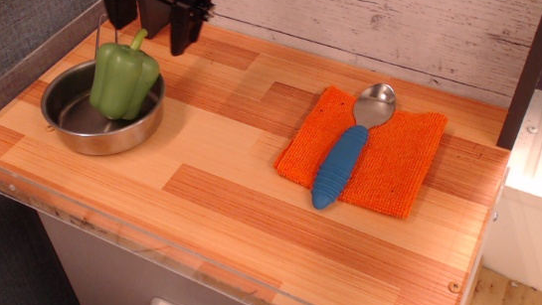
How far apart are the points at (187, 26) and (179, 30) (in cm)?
0.9
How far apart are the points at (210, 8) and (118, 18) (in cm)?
8.6
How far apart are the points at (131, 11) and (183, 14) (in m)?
0.076
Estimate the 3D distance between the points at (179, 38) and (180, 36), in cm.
0.3
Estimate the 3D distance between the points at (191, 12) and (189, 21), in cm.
0.7
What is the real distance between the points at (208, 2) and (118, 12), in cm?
8.4
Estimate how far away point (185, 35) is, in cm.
44.3
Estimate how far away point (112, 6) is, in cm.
46.1
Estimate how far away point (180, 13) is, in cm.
43.0
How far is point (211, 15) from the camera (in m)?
0.438
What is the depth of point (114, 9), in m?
0.462
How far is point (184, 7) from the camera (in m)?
0.425
